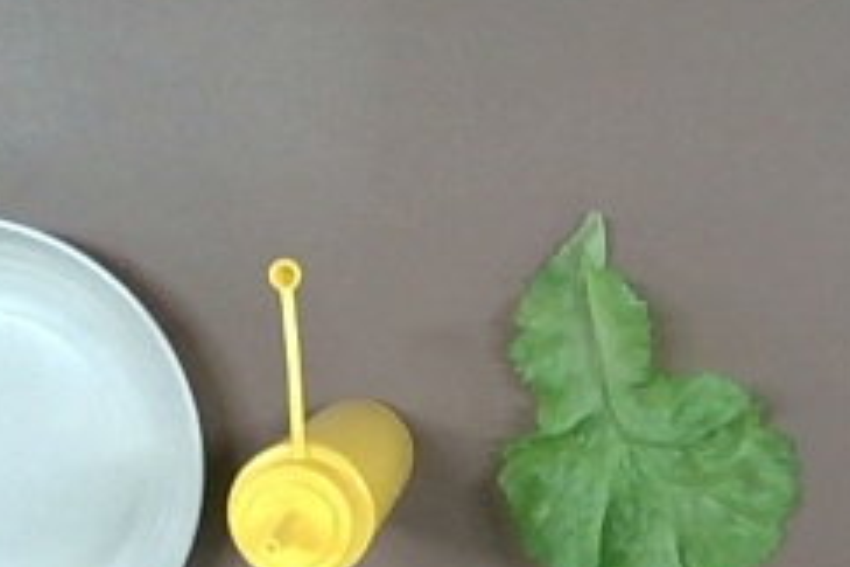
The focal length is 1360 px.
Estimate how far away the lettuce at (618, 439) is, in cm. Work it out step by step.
True span: about 9.5 cm
Opposite edges: (518, 524), (694, 375)
Apparent span = sqrt((694 - 518)^2 + (524 - 375)^2) = 231 px
Depth = focal length * true span / apparent span = 1360 * 9.5 / 231 = 55.9 cm
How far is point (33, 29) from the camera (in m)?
0.552
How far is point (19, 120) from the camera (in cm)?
55.8
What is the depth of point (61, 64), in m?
0.554
